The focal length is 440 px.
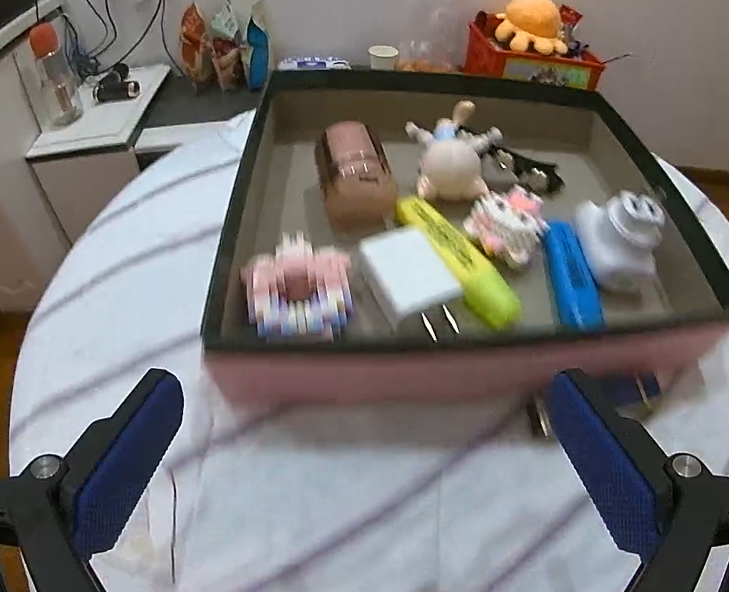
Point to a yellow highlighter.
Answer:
(461,262)

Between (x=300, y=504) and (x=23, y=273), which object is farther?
(x=23, y=273)

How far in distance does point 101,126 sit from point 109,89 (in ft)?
0.418

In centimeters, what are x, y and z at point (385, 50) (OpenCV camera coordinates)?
(5.5, -62.5, 100.2)

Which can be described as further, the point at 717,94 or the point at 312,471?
the point at 717,94

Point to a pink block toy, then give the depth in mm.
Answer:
(296, 287), 221 mm

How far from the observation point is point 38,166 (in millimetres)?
814

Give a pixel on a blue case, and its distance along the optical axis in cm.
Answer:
(569,271), 24.5 cm

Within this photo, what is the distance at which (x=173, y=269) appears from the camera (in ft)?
0.826

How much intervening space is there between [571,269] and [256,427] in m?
0.198

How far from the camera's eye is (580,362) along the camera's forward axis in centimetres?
19.0

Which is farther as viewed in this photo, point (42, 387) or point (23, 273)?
point (23, 273)

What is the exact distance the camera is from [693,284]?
0.737ft

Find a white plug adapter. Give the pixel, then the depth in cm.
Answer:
(622, 232), 22.6 cm

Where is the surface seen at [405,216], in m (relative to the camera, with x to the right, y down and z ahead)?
(0.026, -0.049, 0.272)

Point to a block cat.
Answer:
(505, 221)

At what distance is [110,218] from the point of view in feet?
0.921

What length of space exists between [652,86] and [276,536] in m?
1.685

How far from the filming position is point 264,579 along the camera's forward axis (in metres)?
0.157

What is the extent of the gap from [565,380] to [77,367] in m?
0.235

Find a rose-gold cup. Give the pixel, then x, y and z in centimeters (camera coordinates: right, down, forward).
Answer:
(354, 178), at (-0.6, -6.8, 24.9)

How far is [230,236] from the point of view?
20.5 centimetres

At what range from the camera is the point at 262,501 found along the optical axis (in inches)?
7.04
